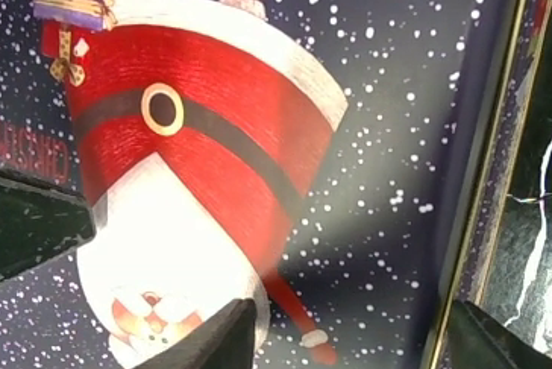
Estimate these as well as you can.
Input: What's the straight-line gap from fingertip to the lid at pixel (366, 49)? Tell me briefly.
Output: My estimate: 64 millimeters.
